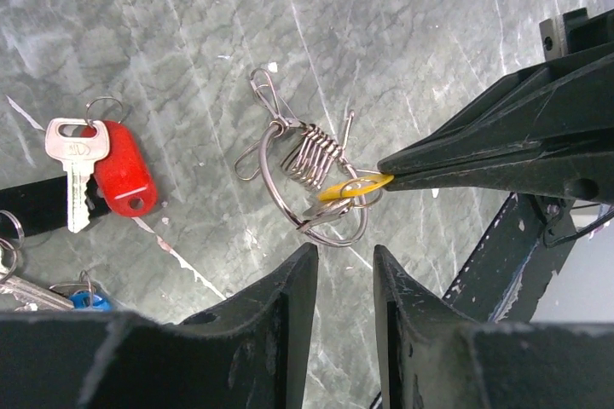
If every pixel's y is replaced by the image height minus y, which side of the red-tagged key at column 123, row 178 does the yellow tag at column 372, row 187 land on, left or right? right
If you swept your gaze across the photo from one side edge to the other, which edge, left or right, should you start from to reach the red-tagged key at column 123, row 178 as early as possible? left
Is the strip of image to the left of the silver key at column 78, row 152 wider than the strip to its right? no
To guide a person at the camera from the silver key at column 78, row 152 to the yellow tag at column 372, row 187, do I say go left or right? right
